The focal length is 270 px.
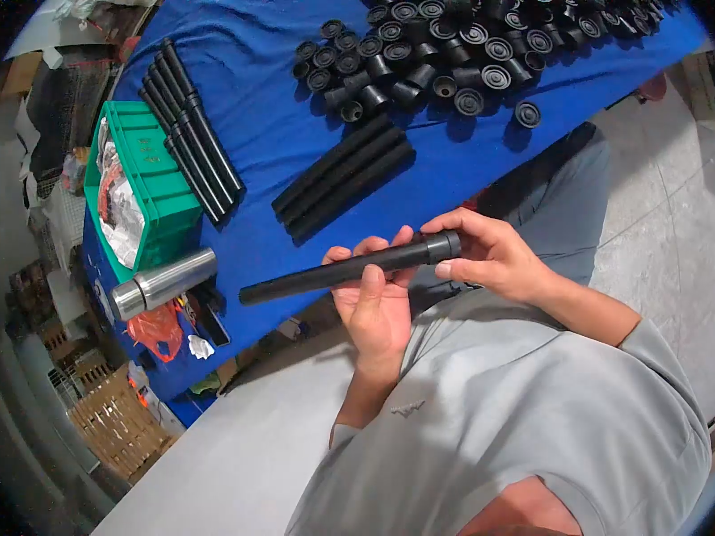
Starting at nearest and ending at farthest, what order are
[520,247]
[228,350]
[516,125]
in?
1. [520,247]
2. [516,125]
3. [228,350]

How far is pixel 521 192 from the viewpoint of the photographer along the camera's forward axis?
40.9cm

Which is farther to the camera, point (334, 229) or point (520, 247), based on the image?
point (334, 229)

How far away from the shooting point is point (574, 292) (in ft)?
0.74

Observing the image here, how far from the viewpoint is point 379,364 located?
300 mm

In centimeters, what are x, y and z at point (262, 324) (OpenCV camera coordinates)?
(-21.5, 12.7, 58.6)

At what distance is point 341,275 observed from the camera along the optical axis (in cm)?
29.3

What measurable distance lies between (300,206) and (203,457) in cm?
85.1

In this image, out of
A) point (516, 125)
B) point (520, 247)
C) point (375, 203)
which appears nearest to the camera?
point (520, 247)

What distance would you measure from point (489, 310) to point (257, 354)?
4.425 feet

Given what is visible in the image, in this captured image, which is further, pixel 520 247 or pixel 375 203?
pixel 375 203

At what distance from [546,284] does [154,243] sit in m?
0.60

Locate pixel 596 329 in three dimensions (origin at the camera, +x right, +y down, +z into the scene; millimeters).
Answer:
(298, 76, 237)

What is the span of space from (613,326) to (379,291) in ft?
1.04

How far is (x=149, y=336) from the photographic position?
0.54 m

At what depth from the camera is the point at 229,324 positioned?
0.58 metres

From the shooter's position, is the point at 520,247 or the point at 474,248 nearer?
the point at 520,247

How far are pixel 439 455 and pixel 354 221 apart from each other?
12.42 inches

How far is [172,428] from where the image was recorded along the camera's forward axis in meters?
1.15

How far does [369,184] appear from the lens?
361 millimetres

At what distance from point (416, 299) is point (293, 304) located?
25.5 cm

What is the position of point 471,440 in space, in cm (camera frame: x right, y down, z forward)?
(9.5, 14.5, 18.1)

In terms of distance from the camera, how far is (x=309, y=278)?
0.972ft
